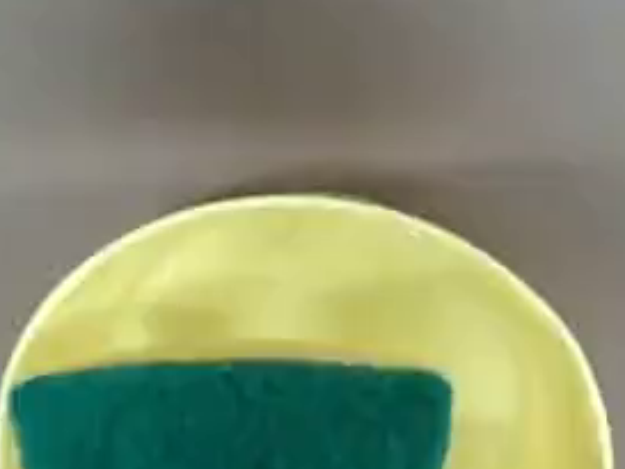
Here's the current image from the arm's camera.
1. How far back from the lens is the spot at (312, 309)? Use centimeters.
About 20.0 centimeters from the camera.
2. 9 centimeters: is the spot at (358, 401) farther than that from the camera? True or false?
true
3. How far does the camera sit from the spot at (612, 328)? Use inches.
Maybe 7.9 inches.
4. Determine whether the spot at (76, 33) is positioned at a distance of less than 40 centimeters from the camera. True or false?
true
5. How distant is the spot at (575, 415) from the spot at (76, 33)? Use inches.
Best guess: 5.0 inches.
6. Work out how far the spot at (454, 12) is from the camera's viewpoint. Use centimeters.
I'd estimate 18.3 centimeters.
